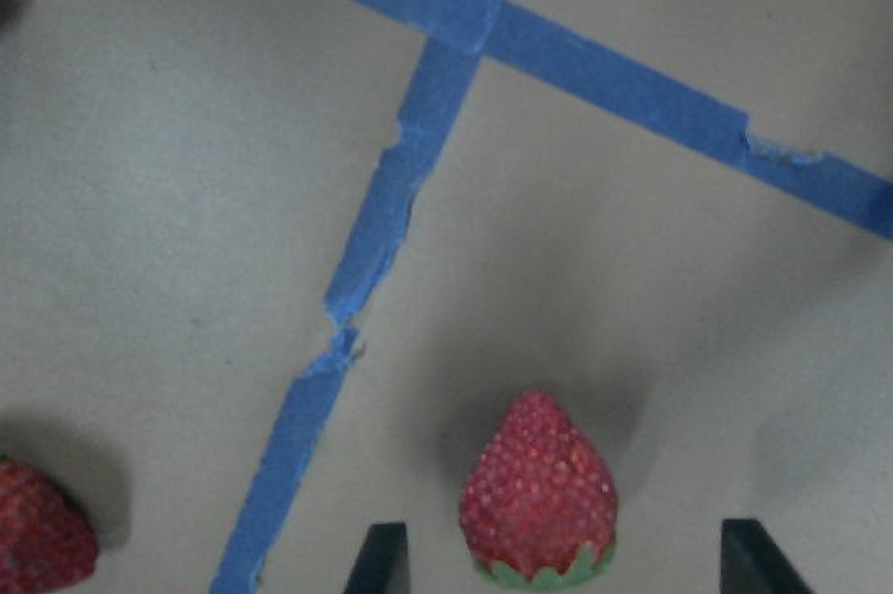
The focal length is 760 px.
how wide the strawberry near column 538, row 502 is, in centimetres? 3.0 centimetres
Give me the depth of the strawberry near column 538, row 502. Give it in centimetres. 13.9 centimetres
